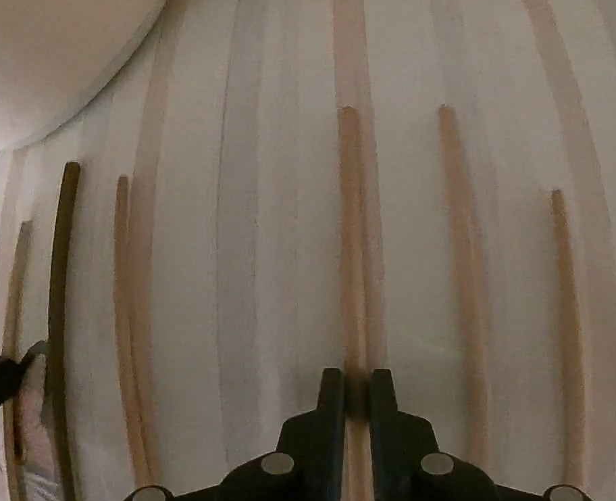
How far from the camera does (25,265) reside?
0.169m

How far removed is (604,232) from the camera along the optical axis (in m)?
0.116

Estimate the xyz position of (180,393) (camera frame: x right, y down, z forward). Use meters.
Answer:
(-0.047, 0.050, 0.139)

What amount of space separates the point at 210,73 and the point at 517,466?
7.28 inches

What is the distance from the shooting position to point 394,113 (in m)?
0.138

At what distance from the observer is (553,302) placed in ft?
0.382

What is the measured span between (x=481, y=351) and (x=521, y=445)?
36mm

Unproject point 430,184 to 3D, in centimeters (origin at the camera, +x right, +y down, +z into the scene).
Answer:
(4.0, -2.2, 13.1)

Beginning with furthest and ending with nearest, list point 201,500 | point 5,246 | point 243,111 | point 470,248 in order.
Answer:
point 5,246, point 243,111, point 470,248, point 201,500

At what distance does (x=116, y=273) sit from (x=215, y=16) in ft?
0.386

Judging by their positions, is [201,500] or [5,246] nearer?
[201,500]

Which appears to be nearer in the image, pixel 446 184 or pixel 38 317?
pixel 446 184

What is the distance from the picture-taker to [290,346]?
13.2cm

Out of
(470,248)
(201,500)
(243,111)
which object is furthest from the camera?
(243,111)

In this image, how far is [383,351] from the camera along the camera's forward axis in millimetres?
125

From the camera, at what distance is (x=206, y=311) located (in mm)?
140

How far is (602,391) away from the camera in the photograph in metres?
0.107

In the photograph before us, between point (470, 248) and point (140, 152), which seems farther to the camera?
point (140, 152)

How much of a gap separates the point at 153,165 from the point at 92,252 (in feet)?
0.147

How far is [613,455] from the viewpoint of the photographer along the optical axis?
0.333 ft

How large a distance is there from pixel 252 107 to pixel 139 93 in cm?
5.7

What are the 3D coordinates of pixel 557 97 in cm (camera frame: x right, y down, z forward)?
(9.1, -5.9, 12.7)

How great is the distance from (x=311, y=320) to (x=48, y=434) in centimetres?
13.5
